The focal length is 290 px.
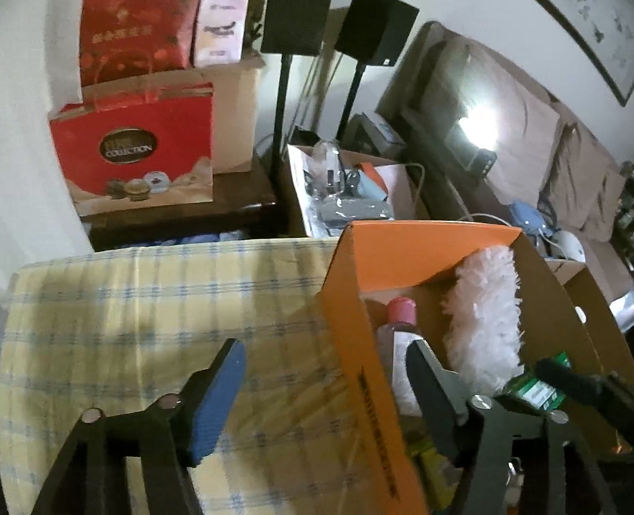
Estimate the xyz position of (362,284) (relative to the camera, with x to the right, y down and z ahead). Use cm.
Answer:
(4.4, 2.5, 27.4)

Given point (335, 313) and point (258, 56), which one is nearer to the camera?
point (335, 313)

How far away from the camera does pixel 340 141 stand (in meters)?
1.028

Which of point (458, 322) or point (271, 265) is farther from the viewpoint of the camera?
point (271, 265)

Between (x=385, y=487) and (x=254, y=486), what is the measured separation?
0.094 m

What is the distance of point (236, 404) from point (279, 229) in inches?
20.00

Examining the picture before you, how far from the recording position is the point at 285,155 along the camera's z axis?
2.131 ft

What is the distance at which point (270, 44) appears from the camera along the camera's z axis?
1.658ft

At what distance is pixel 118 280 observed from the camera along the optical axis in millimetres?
235

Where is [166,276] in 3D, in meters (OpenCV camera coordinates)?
(-0.146, 0.017, 0.252)

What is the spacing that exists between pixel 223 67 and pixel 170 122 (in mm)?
162

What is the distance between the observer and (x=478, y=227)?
10.07 inches

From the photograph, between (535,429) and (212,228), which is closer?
(535,429)

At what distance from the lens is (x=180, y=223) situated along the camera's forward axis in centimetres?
55.3

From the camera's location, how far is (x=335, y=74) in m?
0.836

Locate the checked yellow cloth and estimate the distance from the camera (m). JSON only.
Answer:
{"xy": [140, 325], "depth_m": 0.216}

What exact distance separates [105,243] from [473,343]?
66.3 cm

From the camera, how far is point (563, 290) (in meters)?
0.235
